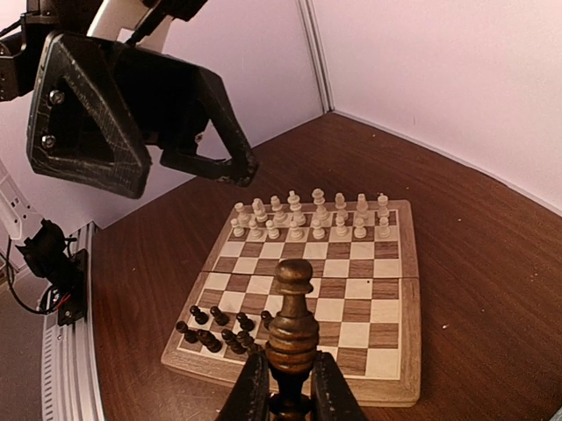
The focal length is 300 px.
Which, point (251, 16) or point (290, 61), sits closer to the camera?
point (251, 16)

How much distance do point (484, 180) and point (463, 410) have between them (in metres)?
0.382

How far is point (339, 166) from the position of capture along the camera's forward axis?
1.886ft

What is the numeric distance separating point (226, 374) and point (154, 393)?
0.111 m

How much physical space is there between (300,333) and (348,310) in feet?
0.806

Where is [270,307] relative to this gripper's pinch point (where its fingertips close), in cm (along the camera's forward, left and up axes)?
(24.3, 1.8, -6.2)

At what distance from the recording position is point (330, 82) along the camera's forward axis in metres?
0.781

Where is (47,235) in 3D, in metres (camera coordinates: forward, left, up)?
(0.396, 0.405, -0.047)

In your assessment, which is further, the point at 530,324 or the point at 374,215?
the point at 374,215

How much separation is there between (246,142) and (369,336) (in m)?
0.235

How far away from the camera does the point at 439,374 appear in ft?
0.800

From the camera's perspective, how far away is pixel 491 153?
1.479ft

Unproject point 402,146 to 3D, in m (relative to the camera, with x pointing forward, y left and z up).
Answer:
(0.579, -0.244, 0.127)

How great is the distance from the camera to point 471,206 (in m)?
0.407

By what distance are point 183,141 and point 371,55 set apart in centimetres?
58.4

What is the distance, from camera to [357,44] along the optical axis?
0.613m

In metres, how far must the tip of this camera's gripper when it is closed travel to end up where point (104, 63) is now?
0.138

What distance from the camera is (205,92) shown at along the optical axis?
158 mm

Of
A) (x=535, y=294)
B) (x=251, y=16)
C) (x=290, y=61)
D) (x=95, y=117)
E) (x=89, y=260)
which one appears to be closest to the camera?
(x=95, y=117)

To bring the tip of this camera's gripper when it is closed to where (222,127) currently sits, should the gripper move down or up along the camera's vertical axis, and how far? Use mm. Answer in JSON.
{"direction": "up", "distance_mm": 97}

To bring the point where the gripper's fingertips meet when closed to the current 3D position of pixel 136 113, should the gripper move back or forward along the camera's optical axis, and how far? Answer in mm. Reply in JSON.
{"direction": "forward", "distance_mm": 62}

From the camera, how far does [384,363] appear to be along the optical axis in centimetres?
25.1

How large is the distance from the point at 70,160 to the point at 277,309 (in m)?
0.278

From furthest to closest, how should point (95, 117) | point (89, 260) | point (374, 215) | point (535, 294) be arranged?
point (89, 260), point (374, 215), point (535, 294), point (95, 117)

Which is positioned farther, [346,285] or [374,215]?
[374,215]

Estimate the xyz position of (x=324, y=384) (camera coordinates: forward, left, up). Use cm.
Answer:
(7.2, -1.1, -4.9)

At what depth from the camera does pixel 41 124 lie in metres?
0.098
